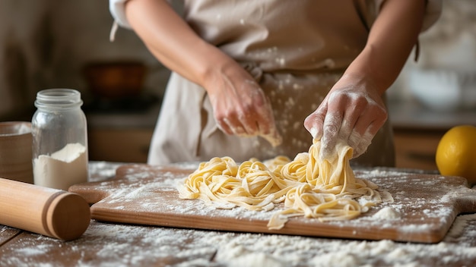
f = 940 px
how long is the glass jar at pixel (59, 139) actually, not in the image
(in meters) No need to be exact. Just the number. 0.16
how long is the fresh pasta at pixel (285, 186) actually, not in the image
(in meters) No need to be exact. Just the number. 0.32
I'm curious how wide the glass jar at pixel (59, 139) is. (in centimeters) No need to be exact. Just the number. 9
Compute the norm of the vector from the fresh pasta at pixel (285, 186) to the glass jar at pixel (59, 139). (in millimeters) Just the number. 380
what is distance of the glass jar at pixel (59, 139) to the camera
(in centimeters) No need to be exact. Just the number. 154
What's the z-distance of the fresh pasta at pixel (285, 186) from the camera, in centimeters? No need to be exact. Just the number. 146
